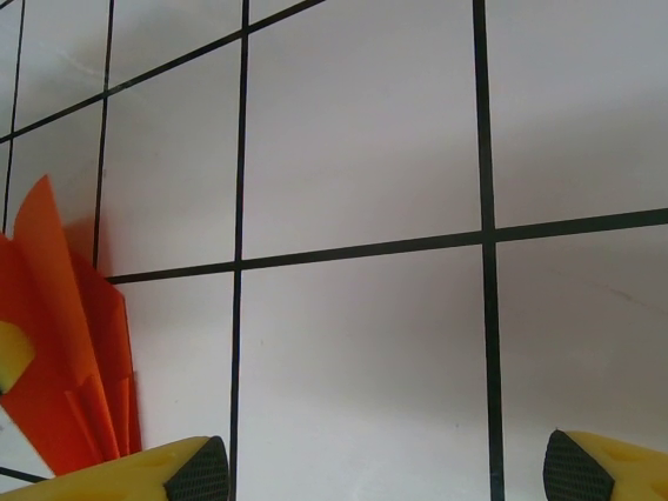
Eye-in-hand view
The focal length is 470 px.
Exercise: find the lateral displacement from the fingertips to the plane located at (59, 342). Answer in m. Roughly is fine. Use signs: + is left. +0.15
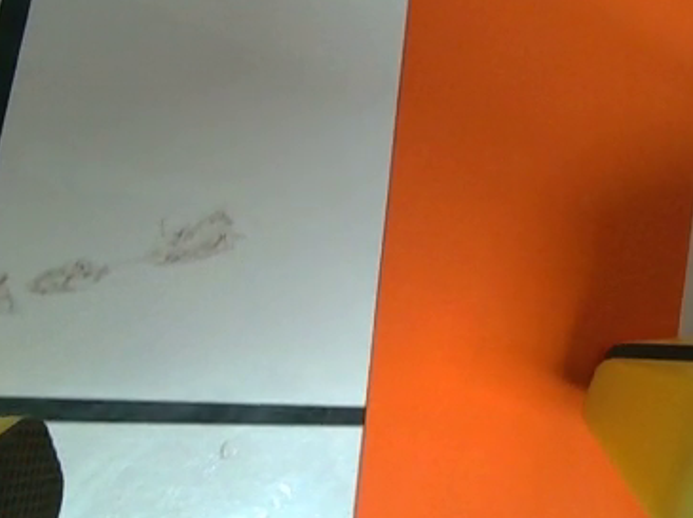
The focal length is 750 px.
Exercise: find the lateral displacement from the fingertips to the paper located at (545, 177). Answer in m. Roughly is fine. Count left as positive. -0.03
